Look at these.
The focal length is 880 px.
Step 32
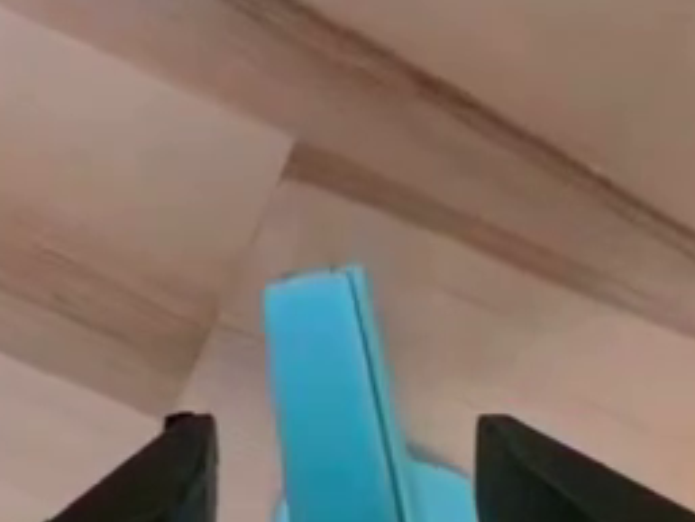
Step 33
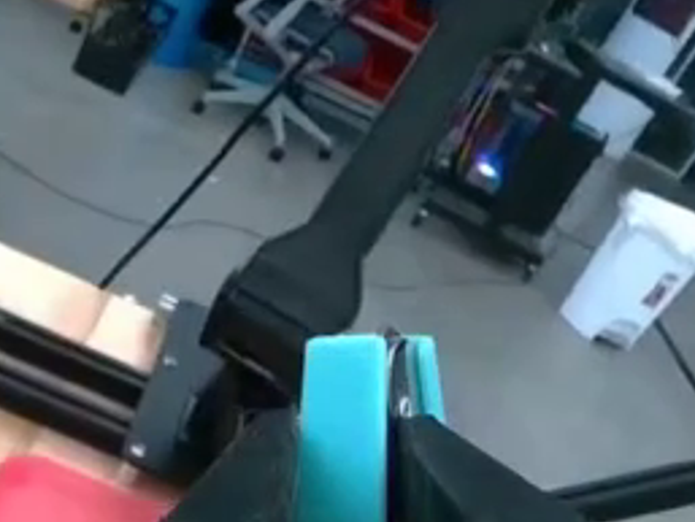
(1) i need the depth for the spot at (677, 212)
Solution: About 3.688 m from the camera.
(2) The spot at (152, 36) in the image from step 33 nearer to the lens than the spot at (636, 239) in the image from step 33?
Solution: yes
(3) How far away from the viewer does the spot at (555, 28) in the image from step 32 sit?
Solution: Its depth is about 0.107 m.
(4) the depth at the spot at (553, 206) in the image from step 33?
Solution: The camera is 4.182 m from the spot at (553, 206) in the image from step 33.
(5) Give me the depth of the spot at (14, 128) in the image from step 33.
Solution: That's 2.833 m.
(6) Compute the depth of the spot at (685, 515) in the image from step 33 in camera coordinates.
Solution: The spot at (685, 515) in the image from step 33 sits about 2.793 m away.
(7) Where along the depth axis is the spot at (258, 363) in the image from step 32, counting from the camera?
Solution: Around 0.123 m.
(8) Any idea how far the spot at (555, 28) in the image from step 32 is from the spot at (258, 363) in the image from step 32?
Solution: About 0.058 m.
